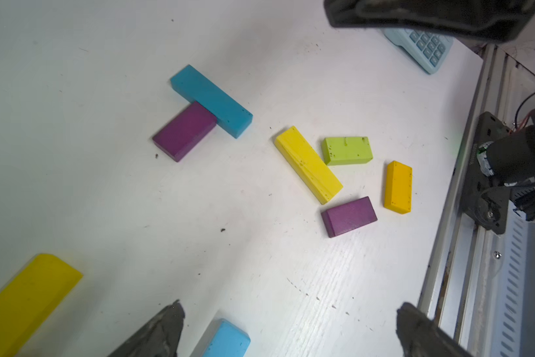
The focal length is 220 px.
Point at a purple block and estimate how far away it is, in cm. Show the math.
Position in the image: (193, 123)
Edges: (163, 151), (206, 109)
Apparent span = sqrt((206 - 163)^2 + (151 - 109)^2) = 60 px
True span ≈ 6.0 cm
Depth = focal length * true span / apparent span = 220 * 6.0 / 60 = 22.0 cm
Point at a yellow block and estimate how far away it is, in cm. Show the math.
Position in the image: (302, 157)
Edges: (282, 133), (333, 196)
Apparent span = sqrt((333 - 282)^2 + (196 - 133)^2) = 81 px
True span ≈ 8.9 cm
Depth = focal length * true span / apparent span = 220 * 8.9 / 81 = 24.2 cm
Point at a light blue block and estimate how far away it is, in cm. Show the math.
Position in the image: (193, 86)
Edges: (177, 73), (246, 128)
Apparent span = sqrt((246 - 177)^2 + (128 - 73)^2) = 88 px
True span ≈ 9.3 cm
Depth = focal length * true span / apparent span = 220 * 9.3 / 88 = 23.3 cm
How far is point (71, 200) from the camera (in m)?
0.192
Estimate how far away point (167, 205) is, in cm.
21.1
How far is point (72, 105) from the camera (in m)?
0.215
